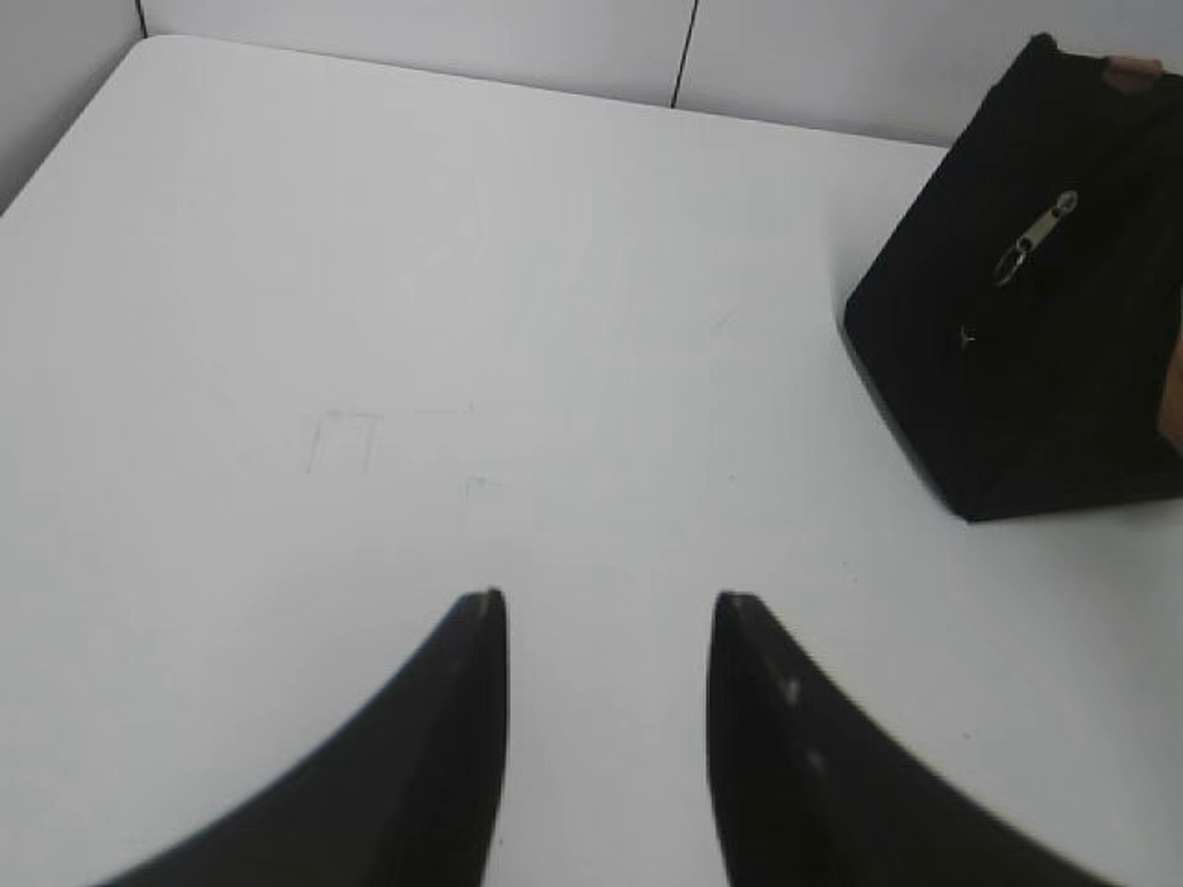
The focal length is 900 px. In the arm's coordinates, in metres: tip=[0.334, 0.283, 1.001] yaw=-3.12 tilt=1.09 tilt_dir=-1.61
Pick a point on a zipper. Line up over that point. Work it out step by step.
Zipper: pixel (1036, 235)
Where the gripper would land: below the picture
Offset right in the picture ≈ 0.202 m
Offset up in the picture ≈ 0.272 m
Picture right, in the arm's axes = (cos(yaw), sin(yaw)) = (cos(-3.12), sin(-3.12)) = (-1.000, -0.022)
Picture up, in the arm's axes = (-sin(yaw), cos(yaw)) = (0.022, -1.000)
Move = offset right · picture right + offset up · picture up = 0.202 · (-1.000, -0.022) + 0.272 · (0.022, -1.000) = (-0.196, -0.276) m
New position = tip + move = (0.334, 0.283) + (-0.196, -0.276) = (0.138, 0.007) m
Length of the move = √((-0.196)² + (-0.276)²) = 0.339 m
Lined up to begin with (within 0.02 m)? 0.339 ≥ 0.02, so no
